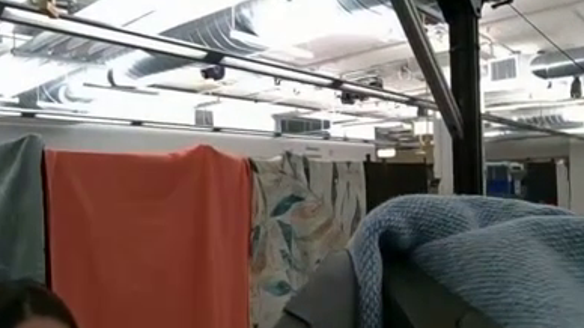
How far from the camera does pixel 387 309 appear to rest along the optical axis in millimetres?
83

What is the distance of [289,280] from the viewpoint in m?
2.173

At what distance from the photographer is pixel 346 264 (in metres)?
0.091

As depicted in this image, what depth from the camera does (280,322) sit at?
0.224 ft

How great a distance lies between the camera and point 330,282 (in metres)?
0.082

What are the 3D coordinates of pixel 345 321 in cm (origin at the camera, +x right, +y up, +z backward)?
(0.8, -2.3, -6.8)

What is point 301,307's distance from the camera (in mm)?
73

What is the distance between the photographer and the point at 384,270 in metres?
0.089

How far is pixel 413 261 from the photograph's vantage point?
9.5 cm

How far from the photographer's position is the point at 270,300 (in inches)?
81.74
